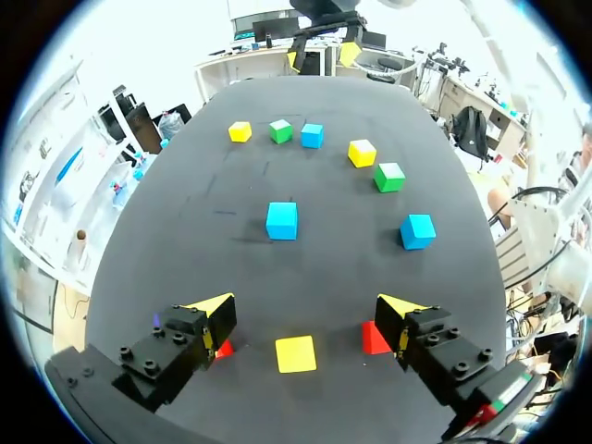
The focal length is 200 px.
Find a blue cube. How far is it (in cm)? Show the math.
Location: (282, 213)
Edges: (281, 203), (281, 240)
Size in pixels = 240 - 203 = 37 px
Physical size: about 4.1 cm
Depth = focal length * physical size / size in pixels = 200 * 4.1 / 37 = 22.2 cm
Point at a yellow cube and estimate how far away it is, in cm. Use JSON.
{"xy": [294, 351], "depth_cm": 13.4}
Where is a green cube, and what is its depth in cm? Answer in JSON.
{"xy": [389, 178], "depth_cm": 22.9}
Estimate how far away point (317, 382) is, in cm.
14.0
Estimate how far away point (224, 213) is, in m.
0.244
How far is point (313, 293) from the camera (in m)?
0.188
